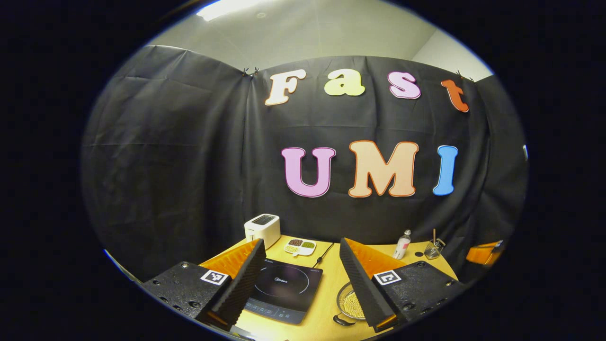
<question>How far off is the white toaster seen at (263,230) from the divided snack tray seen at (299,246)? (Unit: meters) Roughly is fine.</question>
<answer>It's about 0.22 m.</answer>
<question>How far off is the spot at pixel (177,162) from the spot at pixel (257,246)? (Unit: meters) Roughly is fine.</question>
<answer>It's about 0.78 m.</answer>
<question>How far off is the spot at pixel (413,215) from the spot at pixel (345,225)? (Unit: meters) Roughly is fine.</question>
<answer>It's about 0.38 m.</answer>
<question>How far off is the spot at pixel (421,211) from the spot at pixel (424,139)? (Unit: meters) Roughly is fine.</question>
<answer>It's about 0.43 m.</answer>
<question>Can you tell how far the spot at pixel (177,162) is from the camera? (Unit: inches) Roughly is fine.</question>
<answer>Estimated at 23 in.</answer>
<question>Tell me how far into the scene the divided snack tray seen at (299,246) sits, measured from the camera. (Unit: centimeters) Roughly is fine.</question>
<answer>The divided snack tray seen at (299,246) sits about 71 cm away.</answer>
